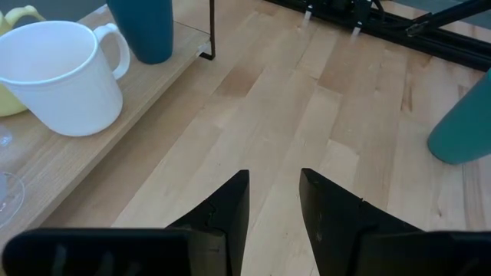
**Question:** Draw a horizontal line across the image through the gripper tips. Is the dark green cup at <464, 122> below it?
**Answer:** No.

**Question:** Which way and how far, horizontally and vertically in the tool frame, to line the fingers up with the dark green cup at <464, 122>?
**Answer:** 26.2 centimetres to the right / 2.7 centimetres down.

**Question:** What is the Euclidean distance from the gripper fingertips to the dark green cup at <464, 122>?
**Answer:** Roughly 33.2 centimetres.

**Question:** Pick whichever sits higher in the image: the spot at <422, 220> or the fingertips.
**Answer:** The fingertips.

